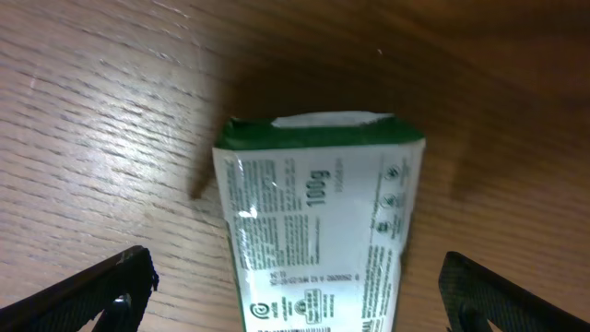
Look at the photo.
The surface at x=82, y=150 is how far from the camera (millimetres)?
103 millimetres or so.
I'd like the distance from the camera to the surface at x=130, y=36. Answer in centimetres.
8.8 centimetres.
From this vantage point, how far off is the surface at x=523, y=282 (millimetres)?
About 134 millimetres from the camera.
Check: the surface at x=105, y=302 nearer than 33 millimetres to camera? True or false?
false
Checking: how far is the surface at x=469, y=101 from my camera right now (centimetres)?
About 9.9 centimetres.
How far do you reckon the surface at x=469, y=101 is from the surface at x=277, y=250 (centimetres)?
Best guess: 7.9 centimetres.
